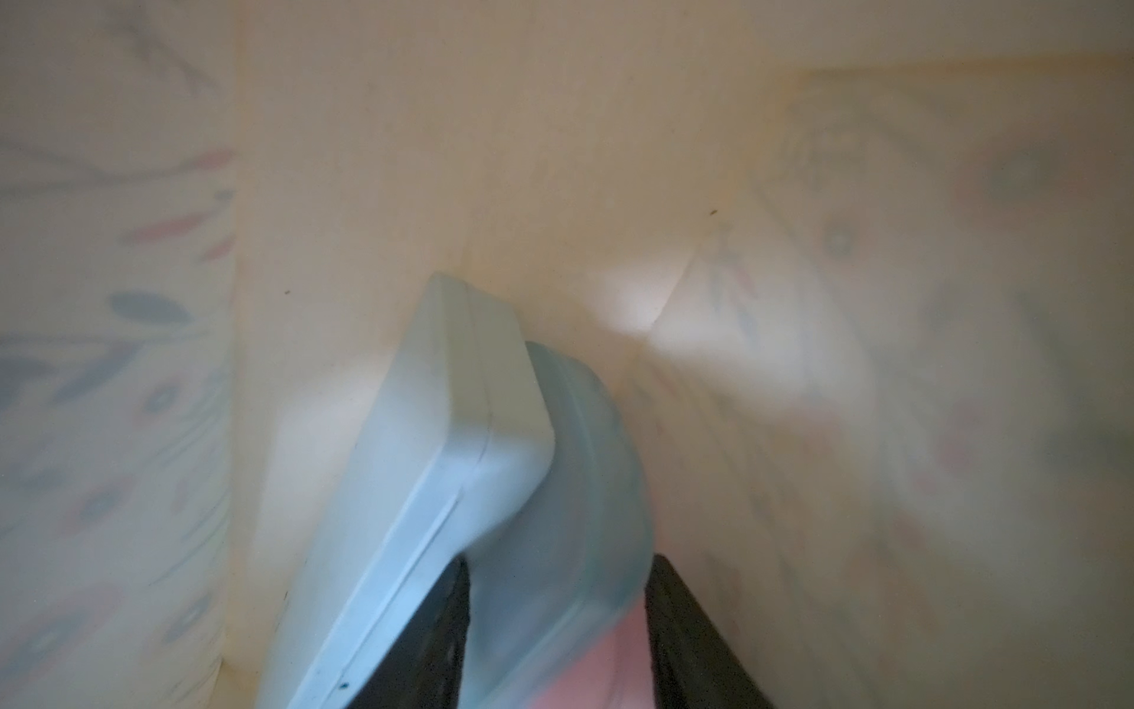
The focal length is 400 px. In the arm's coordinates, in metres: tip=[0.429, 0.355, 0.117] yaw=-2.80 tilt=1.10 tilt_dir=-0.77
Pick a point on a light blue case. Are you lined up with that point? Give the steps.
Light blue case: pixel (430, 490)
Where the gripper would land, going straight down: (561, 579)
Gap right in the picture: about -0.005 m
Gap up in the picture: about 0.016 m
Picture right, in the arm's axes = (cos(yaw), sin(yaw)) = (cos(-2.80), sin(-2.80)) = (-0.942, -0.335)
Picture up, in the arm's axes = (-sin(yaw), cos(yaw)) = (0.335, -0.942)
Move = gap right * picture right + gap up * picture up = -0.005 * (-0.942, -0.335) + 0.016 * (0.335, -0.942) = (0.010, -0.013) m
New position = tip + move = (0.429, 0.355) + (0.010, -0.013) = (0.439, 0.342) m
Distance to move = sqrt(0.010^2 + (-0.013)^2) = 0.016 m
Lined up (within 0.02 m)? 0.016 < 0.02, so yes
